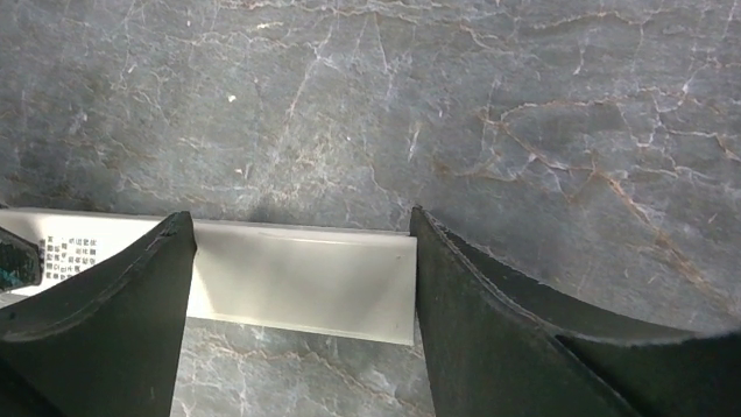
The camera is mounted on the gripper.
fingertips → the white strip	1.8 centimetres
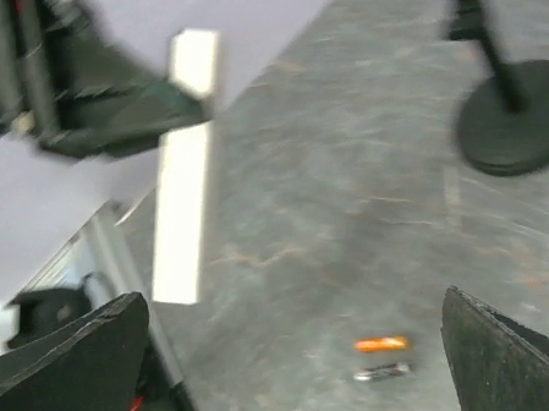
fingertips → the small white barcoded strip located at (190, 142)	17.3 centimetres
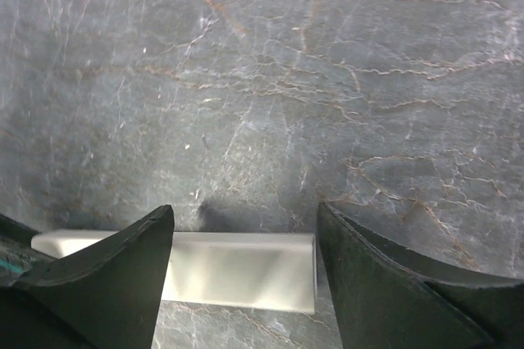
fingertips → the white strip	2.7 centimetres
